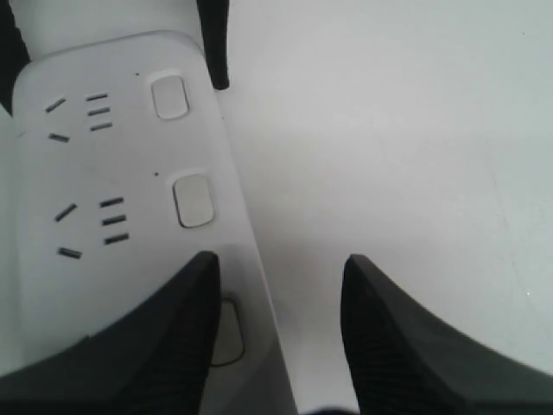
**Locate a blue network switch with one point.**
not found

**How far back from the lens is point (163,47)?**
14.8cm

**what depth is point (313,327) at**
15.3cm

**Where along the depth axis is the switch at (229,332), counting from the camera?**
11.7cm

